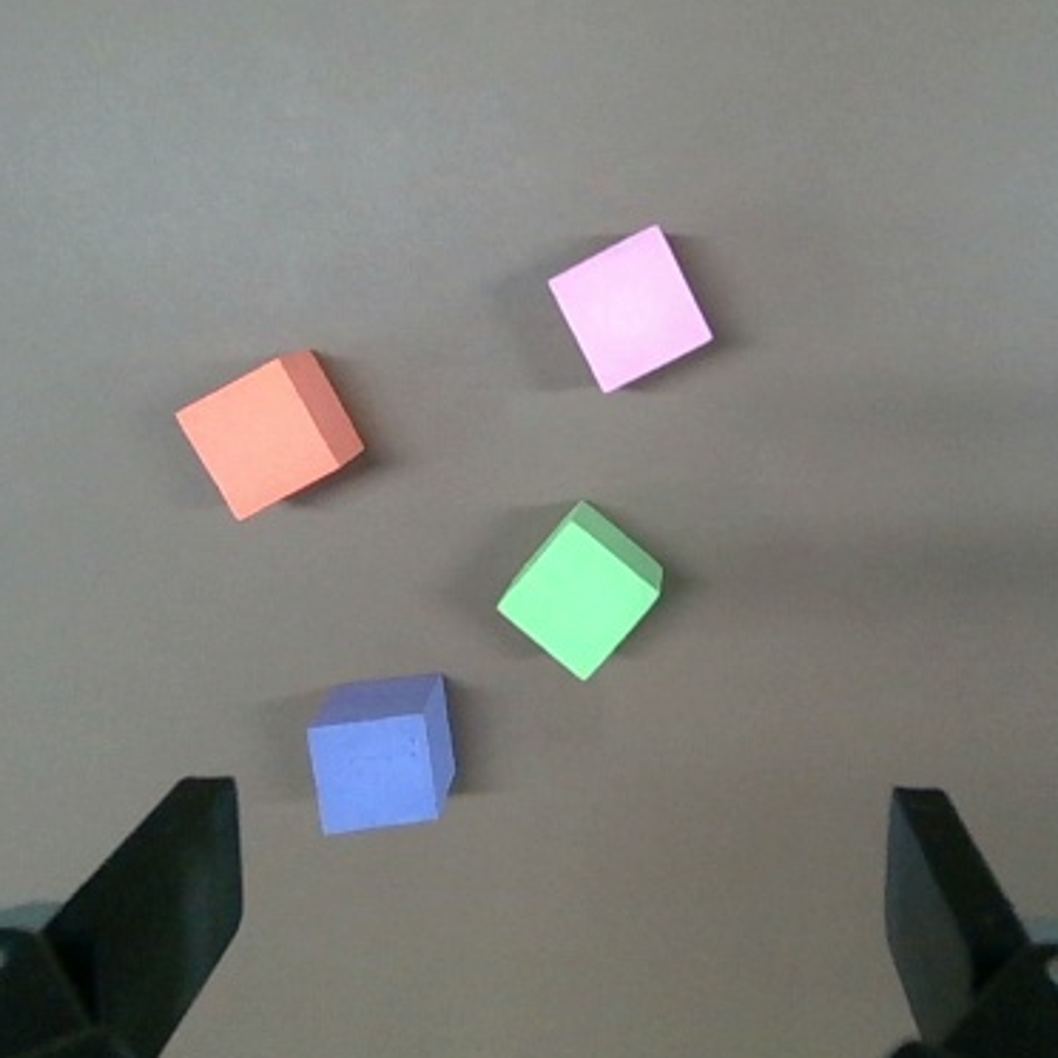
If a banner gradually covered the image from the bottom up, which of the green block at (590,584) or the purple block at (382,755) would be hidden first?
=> the purple block
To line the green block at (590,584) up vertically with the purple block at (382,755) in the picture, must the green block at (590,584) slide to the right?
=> no
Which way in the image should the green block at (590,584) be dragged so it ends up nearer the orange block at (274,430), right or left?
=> left
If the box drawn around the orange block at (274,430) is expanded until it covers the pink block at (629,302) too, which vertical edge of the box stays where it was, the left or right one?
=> left
